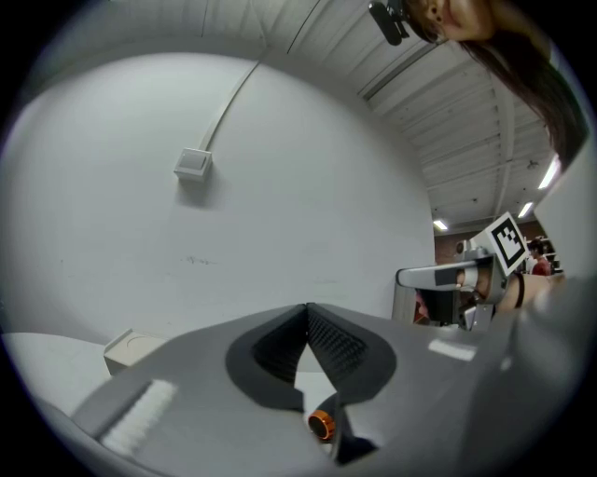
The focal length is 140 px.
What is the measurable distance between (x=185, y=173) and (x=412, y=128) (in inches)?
78.60

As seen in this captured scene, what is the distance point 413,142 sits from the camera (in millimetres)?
1214

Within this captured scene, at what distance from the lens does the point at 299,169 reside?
50.1 centimetres

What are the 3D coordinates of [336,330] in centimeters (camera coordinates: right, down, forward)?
(2.0, 5.3, 6.9)

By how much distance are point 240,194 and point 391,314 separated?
95.3cm

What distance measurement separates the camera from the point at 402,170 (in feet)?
3.119

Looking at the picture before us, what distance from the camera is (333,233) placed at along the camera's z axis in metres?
0.537

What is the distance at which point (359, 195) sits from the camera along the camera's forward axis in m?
0.638

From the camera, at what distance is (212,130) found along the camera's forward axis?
35.9 centimetres

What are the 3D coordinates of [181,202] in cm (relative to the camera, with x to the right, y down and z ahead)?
(-33.0, -9.6, 31.9)

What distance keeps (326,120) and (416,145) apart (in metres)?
1.534

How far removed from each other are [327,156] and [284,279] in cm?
54.9

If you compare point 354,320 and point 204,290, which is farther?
point 204,290

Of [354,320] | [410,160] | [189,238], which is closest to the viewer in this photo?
[354,320]

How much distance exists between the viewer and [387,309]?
0.654m

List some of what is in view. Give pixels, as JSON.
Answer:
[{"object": "dryer", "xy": [322, 425]}]

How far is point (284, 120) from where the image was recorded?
49.4cm

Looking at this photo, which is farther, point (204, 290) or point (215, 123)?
point (215, 123)
